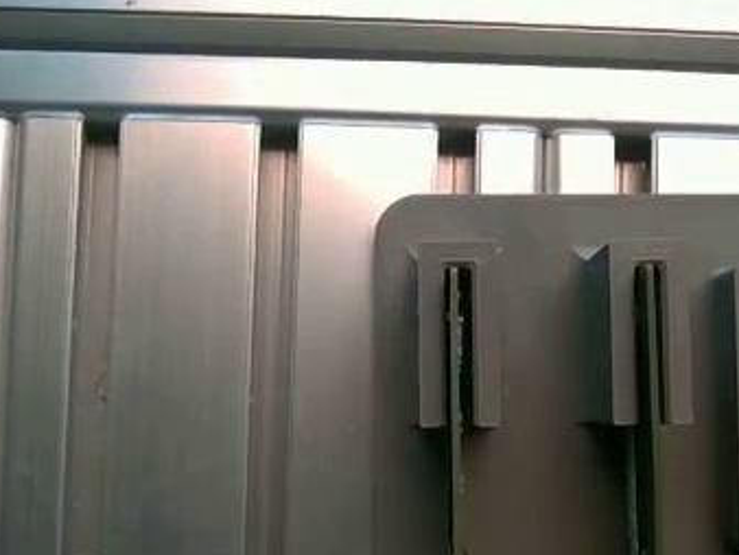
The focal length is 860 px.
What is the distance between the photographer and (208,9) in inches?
8.03

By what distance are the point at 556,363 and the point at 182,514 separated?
8.8cm

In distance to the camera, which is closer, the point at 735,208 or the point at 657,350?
the point at 657,350

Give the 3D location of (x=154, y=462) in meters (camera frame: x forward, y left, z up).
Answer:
(0.189, 0.047, -0.041)

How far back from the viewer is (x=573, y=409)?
179 millimetres

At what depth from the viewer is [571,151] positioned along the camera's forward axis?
0.20 m

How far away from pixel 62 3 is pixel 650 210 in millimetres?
140

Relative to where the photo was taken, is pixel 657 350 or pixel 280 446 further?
pixel 280 446

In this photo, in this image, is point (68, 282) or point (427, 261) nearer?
point (427, 261)

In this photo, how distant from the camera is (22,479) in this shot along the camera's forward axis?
0.19 meters

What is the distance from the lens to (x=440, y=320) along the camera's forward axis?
16.4 centimetres

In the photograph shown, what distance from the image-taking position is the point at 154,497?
7.41 inches

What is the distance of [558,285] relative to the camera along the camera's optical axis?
184mm

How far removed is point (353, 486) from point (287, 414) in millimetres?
22

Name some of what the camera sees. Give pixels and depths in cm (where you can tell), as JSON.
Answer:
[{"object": "ribbed aluminium tabletop", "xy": [66, 483], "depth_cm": 19.0}, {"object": "ram", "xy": [455, 483]}]

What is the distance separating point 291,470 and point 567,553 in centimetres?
6.2

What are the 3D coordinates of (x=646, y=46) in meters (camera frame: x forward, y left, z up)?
(0.200, -0.064, 0.053)

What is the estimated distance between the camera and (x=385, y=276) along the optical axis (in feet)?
0.62
